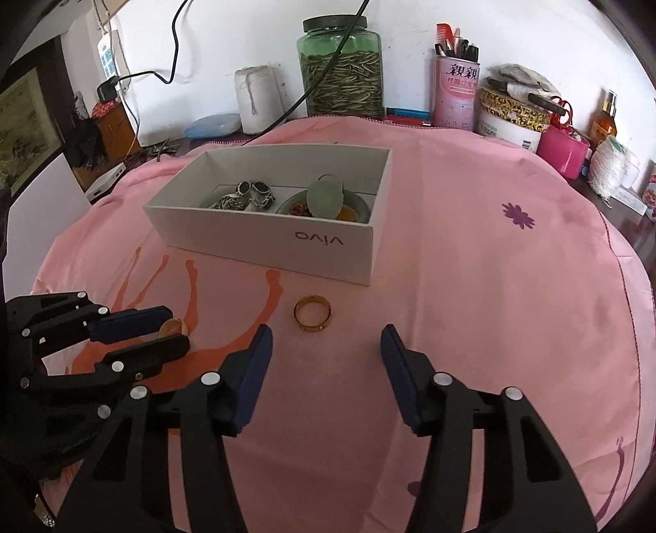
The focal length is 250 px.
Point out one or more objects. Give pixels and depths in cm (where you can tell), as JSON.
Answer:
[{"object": "pink container", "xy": [564, 150]}, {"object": "thin gold ring", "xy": [313, 314]}, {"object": "white thread spool", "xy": [258, 99]}, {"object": "black cable", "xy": [328, 66]}, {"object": "white vivo box", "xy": [286, 242], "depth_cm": 14.1}]

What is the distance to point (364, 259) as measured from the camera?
5.19 inches

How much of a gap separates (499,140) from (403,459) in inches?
13.30

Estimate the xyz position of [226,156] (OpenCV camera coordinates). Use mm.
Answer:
(-98, -110, 217)

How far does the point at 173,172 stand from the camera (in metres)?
0.30

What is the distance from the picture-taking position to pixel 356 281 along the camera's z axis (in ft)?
0.49

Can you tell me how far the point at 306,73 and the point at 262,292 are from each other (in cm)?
30.3

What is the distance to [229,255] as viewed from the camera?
17.2 centimetres

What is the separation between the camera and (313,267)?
0.15 m

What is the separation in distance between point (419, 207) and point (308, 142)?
17.7 centimetres

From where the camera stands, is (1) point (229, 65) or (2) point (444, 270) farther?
(1) point (229, 65)

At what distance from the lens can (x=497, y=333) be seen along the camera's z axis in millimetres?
116

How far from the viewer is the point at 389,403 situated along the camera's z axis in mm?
104

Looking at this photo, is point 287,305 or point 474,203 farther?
point 474,203

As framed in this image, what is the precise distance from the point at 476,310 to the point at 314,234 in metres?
0.10

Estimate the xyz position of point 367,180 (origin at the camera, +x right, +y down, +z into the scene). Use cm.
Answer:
(3.4, -7.1, 19.3)

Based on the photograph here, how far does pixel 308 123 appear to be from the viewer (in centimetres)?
28.0

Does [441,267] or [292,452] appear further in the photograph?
[441,267]
